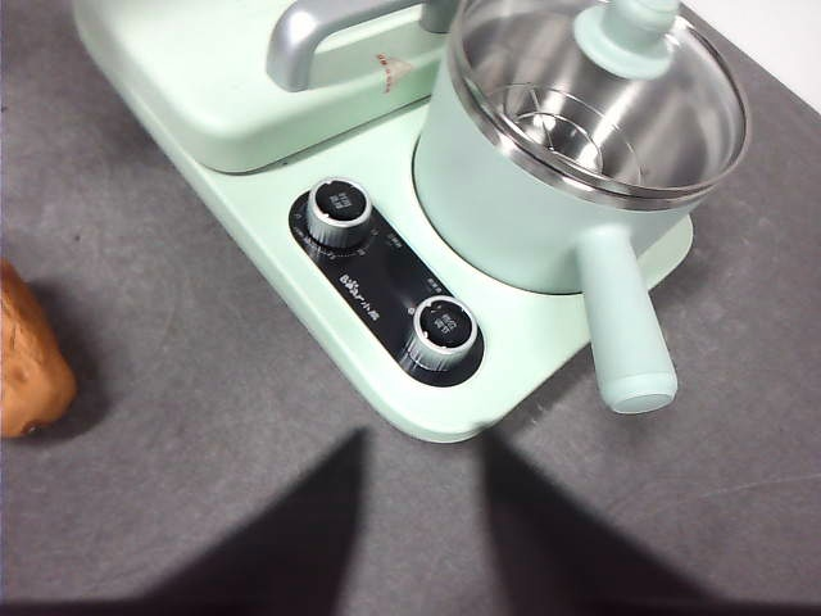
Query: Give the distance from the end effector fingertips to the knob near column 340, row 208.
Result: 0.200 meters
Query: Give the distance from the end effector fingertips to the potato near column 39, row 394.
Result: 0.222 meters
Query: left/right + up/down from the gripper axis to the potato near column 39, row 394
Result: 0.173 meters to the left / 0.060 meters down
